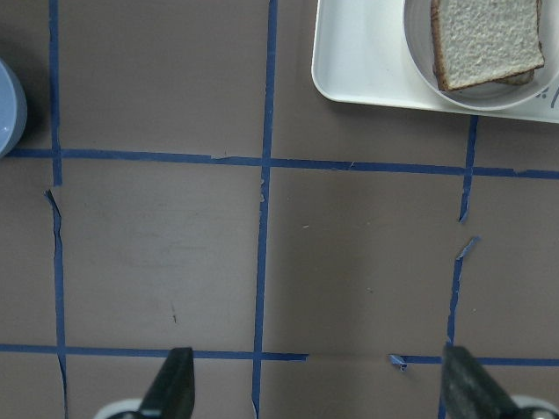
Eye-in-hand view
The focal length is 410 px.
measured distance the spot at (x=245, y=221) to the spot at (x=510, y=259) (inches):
13
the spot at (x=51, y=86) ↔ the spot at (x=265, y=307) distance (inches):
14
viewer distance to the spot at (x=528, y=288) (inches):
20
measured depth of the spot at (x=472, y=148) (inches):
19
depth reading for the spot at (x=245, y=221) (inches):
19
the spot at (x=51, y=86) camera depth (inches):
18
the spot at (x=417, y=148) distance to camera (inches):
19
